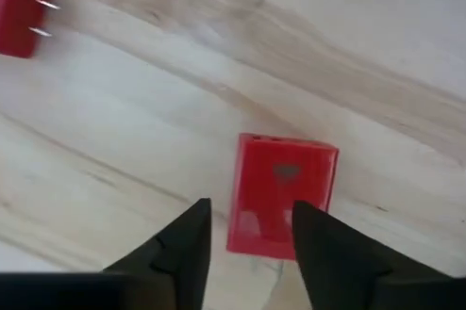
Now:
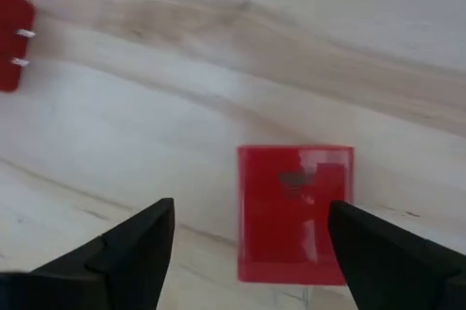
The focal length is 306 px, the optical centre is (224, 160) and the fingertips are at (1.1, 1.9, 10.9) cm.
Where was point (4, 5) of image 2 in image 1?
out of view
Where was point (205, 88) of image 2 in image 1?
[212, 75]
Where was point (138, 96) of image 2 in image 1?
[148, 75]
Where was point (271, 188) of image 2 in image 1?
[264, 175]
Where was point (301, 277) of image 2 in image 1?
[278, 252]
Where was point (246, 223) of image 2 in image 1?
[239, 204]
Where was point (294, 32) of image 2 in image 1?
[302, 34]
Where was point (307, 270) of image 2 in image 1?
[286, 248]
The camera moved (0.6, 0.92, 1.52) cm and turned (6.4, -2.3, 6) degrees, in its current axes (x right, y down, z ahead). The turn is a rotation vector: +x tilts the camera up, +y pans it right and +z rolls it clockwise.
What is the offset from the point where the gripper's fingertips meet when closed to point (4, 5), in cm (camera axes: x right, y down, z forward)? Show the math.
Same point in image 1: out of view, so can't triangulate
Depth ~ 13.2 cm
Right of the camera ~ -9.6 cm
Down from the camera ~ -6.8 cm
From the fingertips = (right, down, depth) - fingertips = (-9.6, -6.8, 13.2) - (1.1, 1.9, 10.9) = (-10.7, -8.7, 2.3) cm
Would the fingertips close on that exact spot? no
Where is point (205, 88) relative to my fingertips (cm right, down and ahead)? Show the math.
Same point in image 1: (212, 75)
Lens distortion: small
Corrected for the turn = (212, 75) rotated by (-6.4, 2.3, -6) degrees = (218, 112)
Disparity in y = 112 - 88 = 24 px
Pixels from centre = 112 - 160 = -48 px
Depth = (focal length * move down - pixels from centre * move ahead) / disparity = (306 * 0.92 - (-48) * 1.52) / 24 = (281.52 - (-72.96)) / 24 = 354.48 / 24 = 14.8 cm
Right of the camera = (x - centre x) * depth / focal length = (205 - 224) * 14.8 / 306 = -0.9 cm
Down from the camera = (y - centre y) * depth / focal length = (88 - 160) * 14.8 / 306 = -3.5 cm
From the fingertips = (right, down, depth) - fingertips = (-0.9, -3.5, 14.8) - (1.1, 1.9, 10.9) = (-2.0, -5.4, 3.9) cm
Would the fingertips close on that exact spot? no
